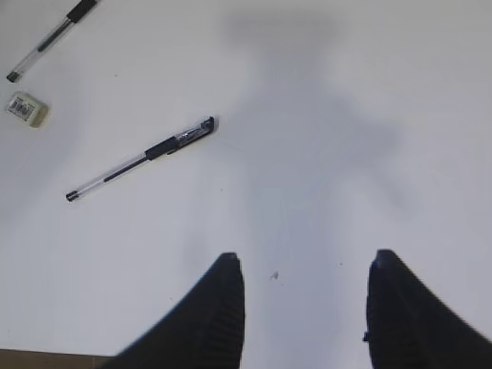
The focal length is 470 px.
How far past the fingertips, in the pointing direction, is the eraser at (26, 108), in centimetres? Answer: 33.1 centimetres
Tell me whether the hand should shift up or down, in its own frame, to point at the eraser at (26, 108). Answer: down
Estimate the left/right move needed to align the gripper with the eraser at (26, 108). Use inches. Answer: left by 9.9 inches
